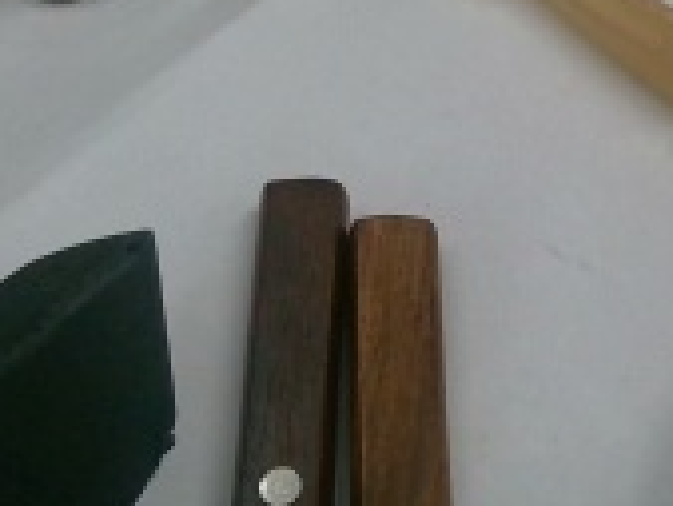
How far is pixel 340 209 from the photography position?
0.163m

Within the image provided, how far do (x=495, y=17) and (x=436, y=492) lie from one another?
12.8 centimetres

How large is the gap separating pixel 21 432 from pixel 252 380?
7.3 cm

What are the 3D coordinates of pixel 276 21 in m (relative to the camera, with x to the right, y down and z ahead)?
(-0.014, -0.055, 0.210)

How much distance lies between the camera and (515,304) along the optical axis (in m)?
0.160

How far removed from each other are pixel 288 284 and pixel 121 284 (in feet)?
0.236

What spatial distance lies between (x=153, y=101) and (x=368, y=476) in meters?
0.101

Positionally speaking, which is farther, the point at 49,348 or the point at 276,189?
the point at 276,189

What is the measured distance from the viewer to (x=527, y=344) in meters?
0.155

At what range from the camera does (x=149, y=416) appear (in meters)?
0.086

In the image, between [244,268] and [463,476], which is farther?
[244,268]

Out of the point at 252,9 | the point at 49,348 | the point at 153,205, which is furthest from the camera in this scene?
the point at 252,9

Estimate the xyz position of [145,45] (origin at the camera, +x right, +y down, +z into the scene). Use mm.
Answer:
(-42, -47, 206)

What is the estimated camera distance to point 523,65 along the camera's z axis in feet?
0.659

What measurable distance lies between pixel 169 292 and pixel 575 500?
0.080 meters

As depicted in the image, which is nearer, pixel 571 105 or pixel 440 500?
pixel 440 500

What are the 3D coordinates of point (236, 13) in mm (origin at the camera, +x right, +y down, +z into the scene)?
(-23, -57, 213)

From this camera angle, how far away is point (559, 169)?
18.1 centimetres

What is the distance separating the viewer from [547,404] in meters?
0.148

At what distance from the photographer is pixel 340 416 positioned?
0.143 metres

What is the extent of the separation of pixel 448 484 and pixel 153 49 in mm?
123

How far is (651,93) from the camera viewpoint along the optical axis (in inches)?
7.66

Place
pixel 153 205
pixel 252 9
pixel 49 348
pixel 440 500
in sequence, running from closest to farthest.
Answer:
pixel 49 348, pixel 440 500, pixel 153 205, pixel 252 9
